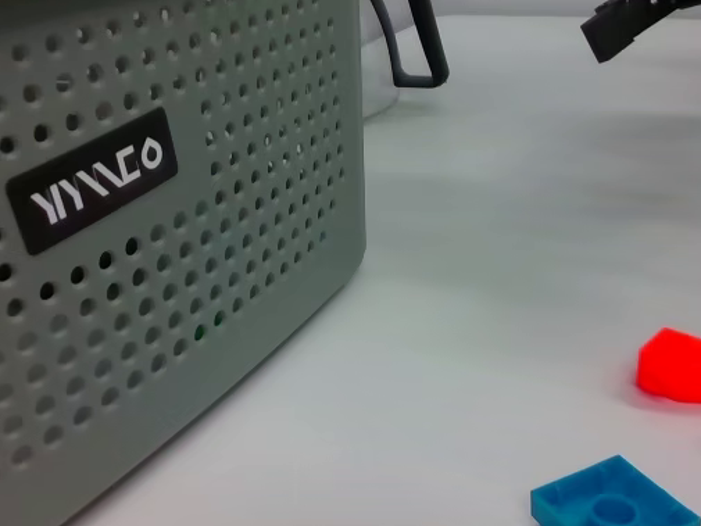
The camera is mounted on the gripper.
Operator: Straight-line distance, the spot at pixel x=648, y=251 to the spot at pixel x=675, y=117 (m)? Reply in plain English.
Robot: Somewhere around 0.208 meters.
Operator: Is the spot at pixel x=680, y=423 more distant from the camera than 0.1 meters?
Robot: yes
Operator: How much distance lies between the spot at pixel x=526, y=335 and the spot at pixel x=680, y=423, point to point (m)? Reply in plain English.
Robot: I get 0.072 meters.
